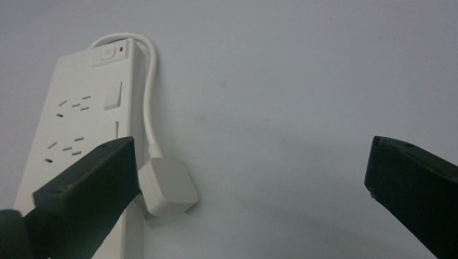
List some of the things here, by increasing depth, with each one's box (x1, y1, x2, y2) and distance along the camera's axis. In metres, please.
1. white power plug: [92, 32, 198, 216]; 0.149 m
2. white power strip: [14, 39, 145, 259]; 0.210 m

